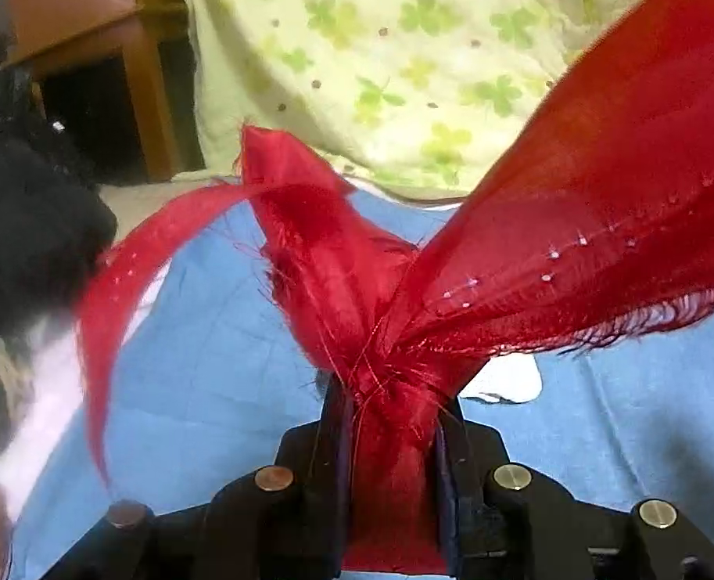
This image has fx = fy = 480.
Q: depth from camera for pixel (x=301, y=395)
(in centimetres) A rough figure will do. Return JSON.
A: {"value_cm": 45}
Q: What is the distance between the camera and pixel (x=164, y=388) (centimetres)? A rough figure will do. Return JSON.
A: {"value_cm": 48}
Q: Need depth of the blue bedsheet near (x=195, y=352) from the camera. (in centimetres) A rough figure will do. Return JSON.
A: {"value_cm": 52}
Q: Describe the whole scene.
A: A black gripper holds a piece of shiny red fabric with frayed edges over a blue cloth. Behind it is a pale yellow-green cloth with a clover or flower pattern, next to a piece of brown wooden furniture. A dark, blurry object is at the left edge.
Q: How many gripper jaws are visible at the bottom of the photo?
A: Two jaws.
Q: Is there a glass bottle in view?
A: No, there is no glass bottle in view.
